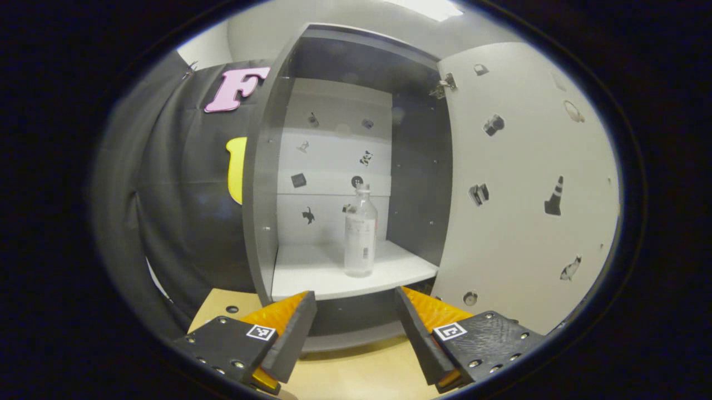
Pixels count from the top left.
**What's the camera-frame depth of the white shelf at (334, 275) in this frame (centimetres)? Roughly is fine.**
33

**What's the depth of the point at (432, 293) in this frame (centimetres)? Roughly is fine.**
34

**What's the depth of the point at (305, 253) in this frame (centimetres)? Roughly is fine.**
44

